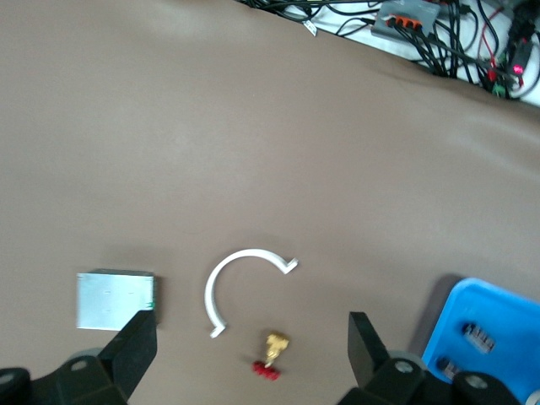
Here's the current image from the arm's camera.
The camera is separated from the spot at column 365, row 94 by fifty-eight centimetres.
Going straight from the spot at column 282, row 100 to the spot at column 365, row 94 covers fifteen centimetres.
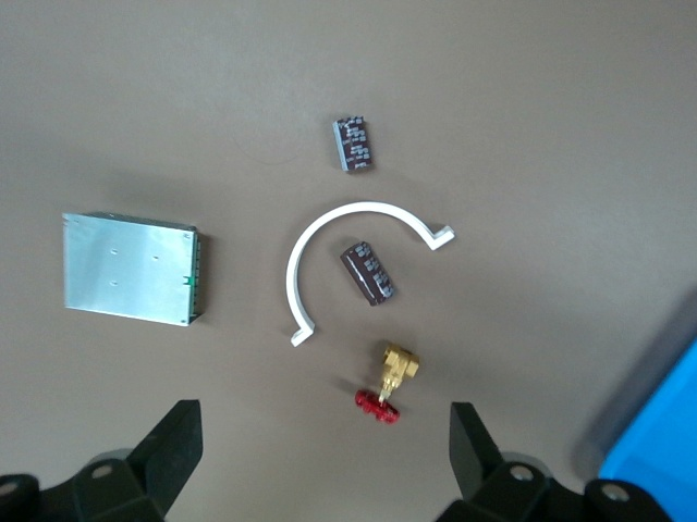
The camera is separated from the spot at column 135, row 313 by forty-two centimetres.
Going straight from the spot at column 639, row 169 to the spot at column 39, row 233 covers sixty-two centimetres.
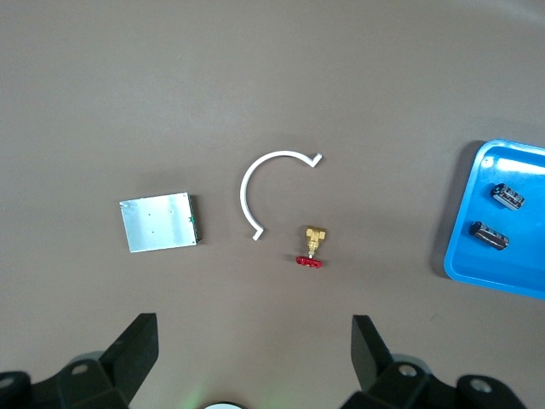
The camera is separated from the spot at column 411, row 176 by sixty-one centimetres.
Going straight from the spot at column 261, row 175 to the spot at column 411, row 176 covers twenty-eight centimetres.
